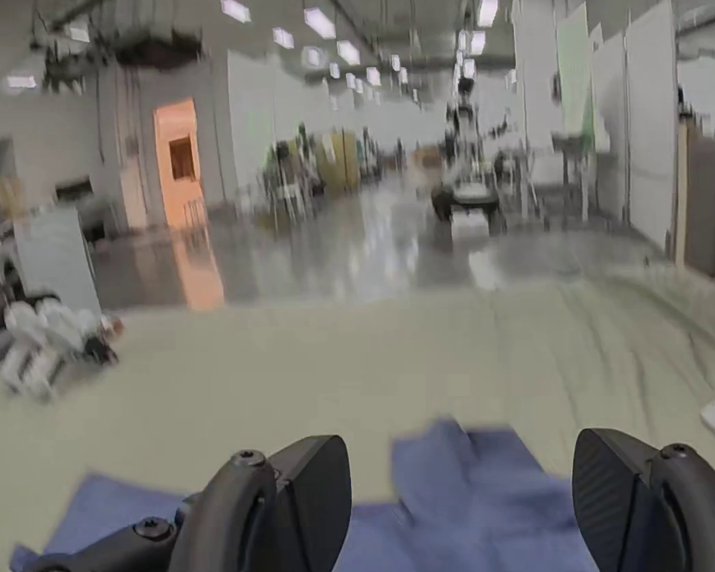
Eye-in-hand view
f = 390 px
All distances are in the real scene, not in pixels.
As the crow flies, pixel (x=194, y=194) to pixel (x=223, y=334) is 274.4 in.
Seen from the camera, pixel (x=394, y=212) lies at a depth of 197.9 in.
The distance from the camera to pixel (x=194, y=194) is 275.8 in.
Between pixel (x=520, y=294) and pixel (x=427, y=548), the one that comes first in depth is pixel (x=427, y=548).
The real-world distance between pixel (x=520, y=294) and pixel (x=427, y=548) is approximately 25.2 in.
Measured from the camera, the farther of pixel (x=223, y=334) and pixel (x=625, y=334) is pixel (x=223, y=334).
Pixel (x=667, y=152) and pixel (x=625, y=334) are 86.9 in apart.
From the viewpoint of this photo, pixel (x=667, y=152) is 72.4 in away.
